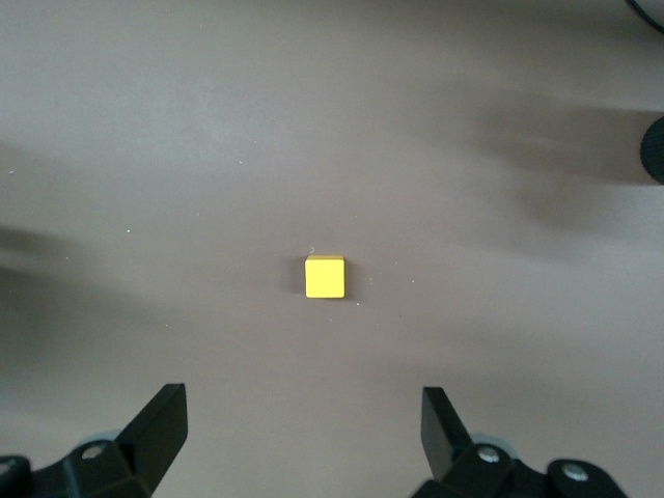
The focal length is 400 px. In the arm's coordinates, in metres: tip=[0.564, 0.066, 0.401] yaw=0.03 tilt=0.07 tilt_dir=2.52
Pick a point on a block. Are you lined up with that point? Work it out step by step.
Block: at (325, 277)
Spot straight below the gripper: (339, 276)
Gap right in the picture ≈ -0.018 m
Gap up in the picture ≈ 0.000 m
Picture right, in the arm's axes = (cos(yaw), sin(yaw)) = (cos(0.03), sin(0.03)) = (1.000, 0.030)
Picture up, in the arm's axes = (-sin(yaw), cos(yaw)) = (-0.030, 1.000)
Move = gap right × picture right + gap up × picture up = -0.018 × (1.000, 0.030) + 0.000 × (-0.030, 1.000) = (-0.018, -0.001) m
Goal = tip + move = (0.564, 0.066) + (-0.018, -0.001) = (0.546, 0.065) m
Length of the move = √((-0.018)² + (-0.001)²) = 0.018 m
Lined up (within 0.02 m)? 0.018 < 0.02, so yes
